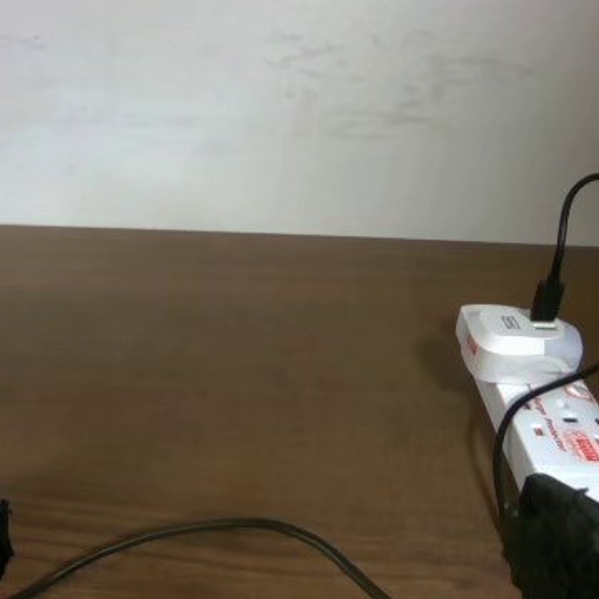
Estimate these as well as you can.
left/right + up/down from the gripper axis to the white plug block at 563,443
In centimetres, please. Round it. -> Right 17cm / down 13cm.
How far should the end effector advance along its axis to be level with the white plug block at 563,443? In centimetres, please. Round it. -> 17cm.
